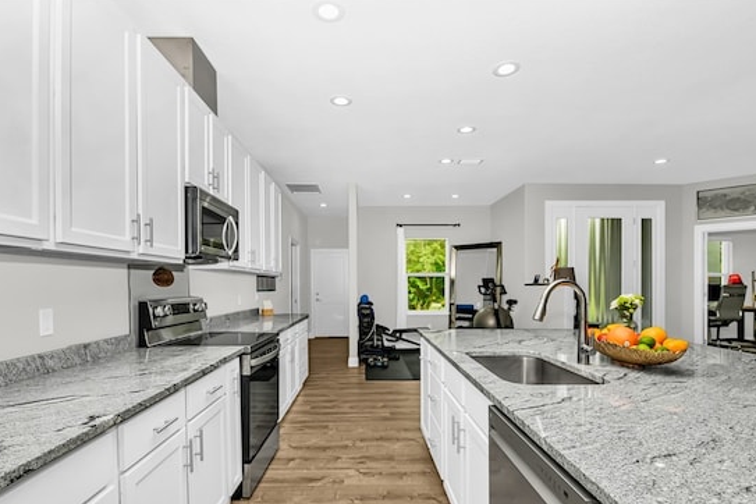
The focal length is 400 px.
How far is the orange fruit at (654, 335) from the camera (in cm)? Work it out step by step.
Edge pixels: (641, 330), (666, 338)
Real size ≈ 10.7 cm
Apparent size = √((666 − 641)² + (338 − 330)²) = 26 px
Distance = focal length × real size / apparent size = 400 × 10.7 / 26 = 164.6 cm
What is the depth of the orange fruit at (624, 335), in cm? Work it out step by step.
Edge pixels: (607, 336), (638, 336)
Real size ≈ 12.8 cm
Apparent size = 638 − 607 = 31 px
Distance = focal length × real size / apparent size = 400 × 12.8 / 31 = 165.2 cm
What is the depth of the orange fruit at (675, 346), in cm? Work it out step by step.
Edge pixels: (663, 344), (688, 346)
Real size ≈ 10.1 cm
Apparent size = √((688 − 663)² + (346 − 344)²) = 25 px
Distance = focal length × real size / apparent size = 400 × 10.1 / 25 = 161.6 cm
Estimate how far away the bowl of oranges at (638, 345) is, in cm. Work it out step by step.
Edge pixels: (587, 334), (689, 344)
Real size ≈ 40.9 cm
Apparent size = √((689 − 587)² + (344 − 334)²) = 102 px
Distance = focal length × real size / apparent size = 400 × 40.9 / 102 = 160.4 cm
